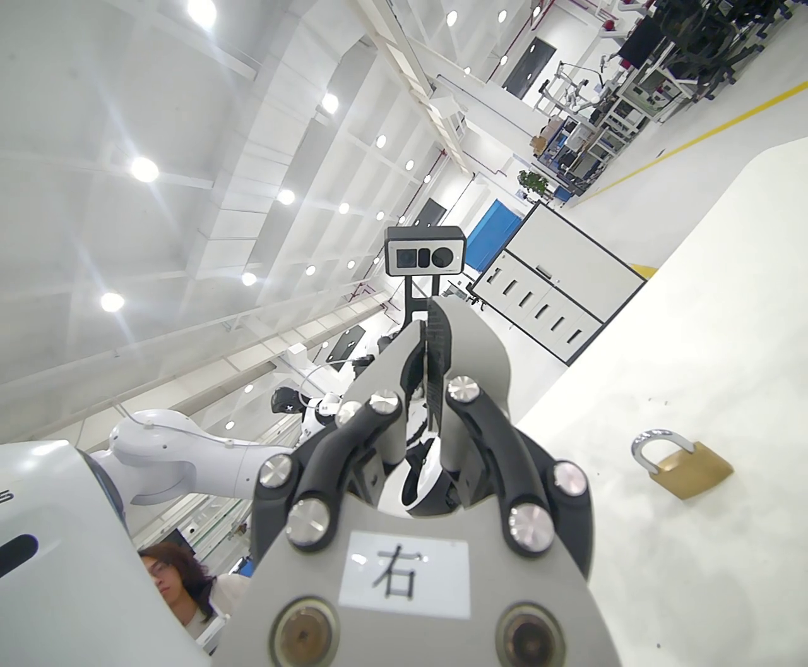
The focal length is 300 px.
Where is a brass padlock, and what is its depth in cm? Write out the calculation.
Position in the image: (691, 471)
Edges: (639, 434), (713, 486)
Size in pixels = sqrt((713 - 639)**2 + (486 - 434)**2) = 90 px
Actual size ~ 6.5 cm
Depth = focal length * actual size / size in pixels = 300 * 6.5 / 90 = 21.7 cm
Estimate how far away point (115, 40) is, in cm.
192.0
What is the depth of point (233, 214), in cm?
351.9
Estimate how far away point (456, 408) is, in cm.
8.5
